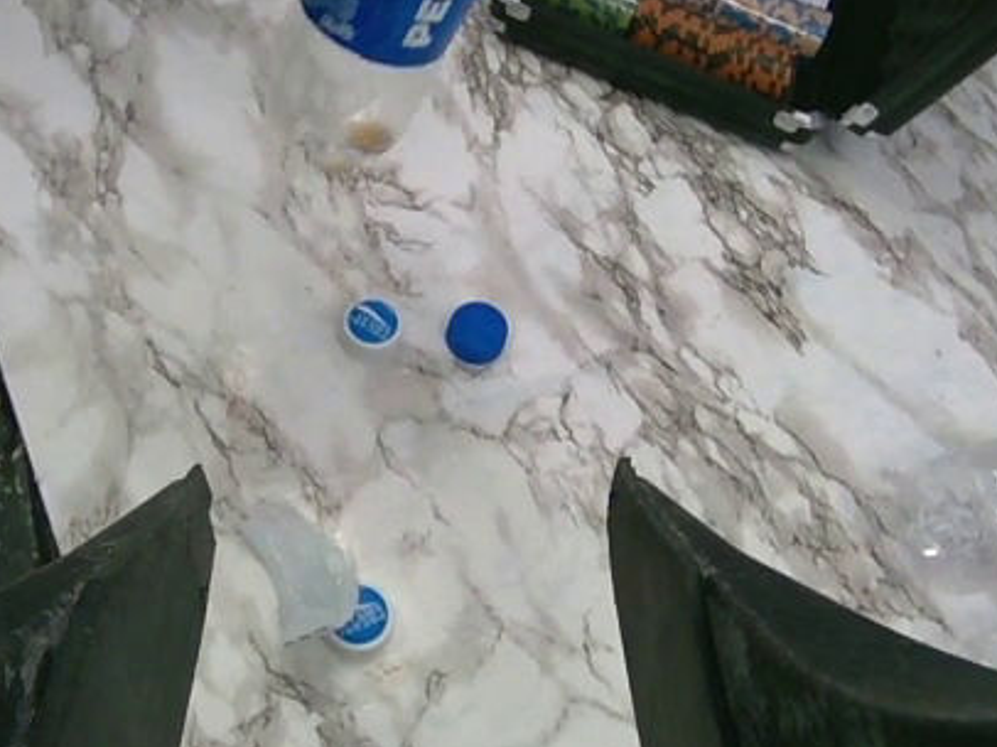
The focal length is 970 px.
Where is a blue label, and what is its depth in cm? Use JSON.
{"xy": [389, 1], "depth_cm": 34.7}
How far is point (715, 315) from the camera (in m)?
0.52
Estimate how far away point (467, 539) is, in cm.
43.7
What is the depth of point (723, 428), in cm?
48.3
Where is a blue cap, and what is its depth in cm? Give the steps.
Position in the image: (477, 330)
Edge pixels: (477, 301), (477, 367)
Apparent size = 367 - 301 = 66 px
Actual size ≈ 3.3 cm
Depth = focal length × actual size / apparent size = 970 × 3.3 / 66 = 48.5 cm
